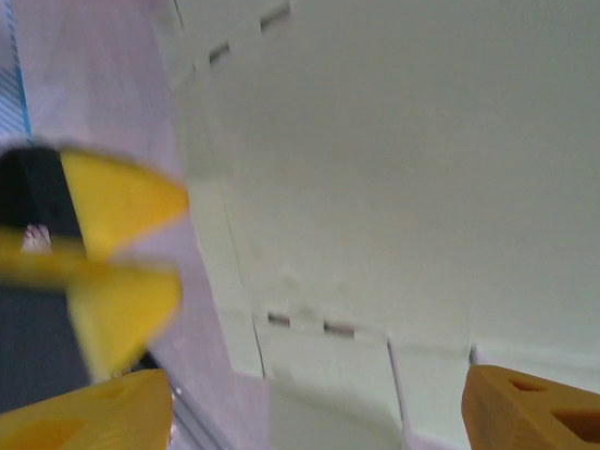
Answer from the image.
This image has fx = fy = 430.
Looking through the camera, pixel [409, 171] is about 16 cm away.
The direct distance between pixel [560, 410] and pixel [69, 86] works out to 45 cm.
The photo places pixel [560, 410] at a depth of 7 cm.
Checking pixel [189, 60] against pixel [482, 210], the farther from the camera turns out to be pixel [189, 60].
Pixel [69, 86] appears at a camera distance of 40 cm.
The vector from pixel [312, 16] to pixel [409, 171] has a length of 8 cm.
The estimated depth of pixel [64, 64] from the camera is 40 cm.
